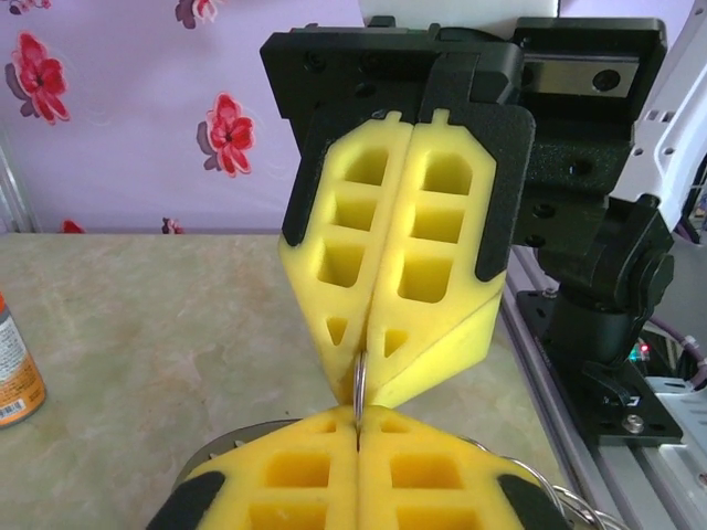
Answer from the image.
Is it the case that the point at <145, 452> is closer to the camera than the point at <24, 205>? Answer: Yes.
Is it the case that the point at <533, 316> is closer to the camera than the point at <268, 219>? Answer: Yes.
Is it the case that the point at <270, 425> is closer to the camera than the point at <24, 230>? Answer: Yes.
How far apart are the point at <533, 316> and the point at <73, 255> in real space, point to point in centimetres? Answer: 60.0 centimetres.
What depth would a depth sensor at the camera report for the point at <73, 255> in centimetres? Answer: 60.2 centimetres.
What's the length of the vector from the point at <24, 230> to the point at <24, 205> in centimetres? Answer: 4.0 centimetres.
